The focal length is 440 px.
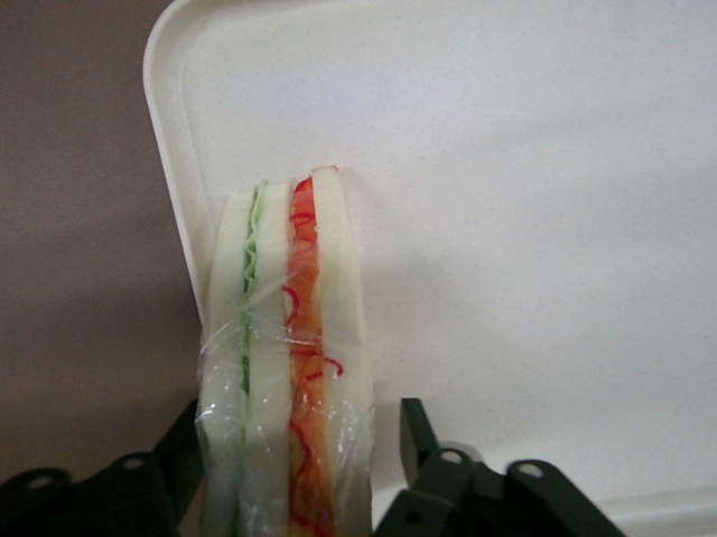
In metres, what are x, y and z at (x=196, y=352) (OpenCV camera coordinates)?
(-0.078, 0.037, 0.204)

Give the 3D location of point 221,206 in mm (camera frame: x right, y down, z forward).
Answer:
(-62, -30, 190)

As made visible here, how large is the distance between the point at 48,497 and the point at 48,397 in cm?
13.9

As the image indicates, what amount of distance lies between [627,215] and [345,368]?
0.141 m

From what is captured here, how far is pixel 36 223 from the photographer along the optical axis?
0.196m

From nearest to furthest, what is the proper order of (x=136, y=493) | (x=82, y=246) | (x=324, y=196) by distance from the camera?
(x=136, y=493)
(x=324, y=196)
(x=82, y=246)

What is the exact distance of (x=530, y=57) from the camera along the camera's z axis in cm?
17.8

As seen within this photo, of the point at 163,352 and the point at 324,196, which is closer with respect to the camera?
the point at 324,196

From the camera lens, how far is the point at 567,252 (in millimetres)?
191

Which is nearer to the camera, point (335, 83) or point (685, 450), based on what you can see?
point (335, 83)

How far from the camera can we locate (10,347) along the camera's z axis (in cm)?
20.6

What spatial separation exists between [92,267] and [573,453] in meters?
0.242

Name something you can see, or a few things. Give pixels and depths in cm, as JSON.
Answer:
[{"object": "tray", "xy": [504, 169], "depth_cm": 18.6}, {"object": "sandwich", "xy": [285, 337], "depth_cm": 14.3}]

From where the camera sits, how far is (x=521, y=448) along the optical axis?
0.206m

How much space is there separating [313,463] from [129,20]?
190mm

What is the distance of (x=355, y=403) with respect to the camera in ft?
0.451

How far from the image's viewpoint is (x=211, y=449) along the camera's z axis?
0.430 ft

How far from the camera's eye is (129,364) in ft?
0.676
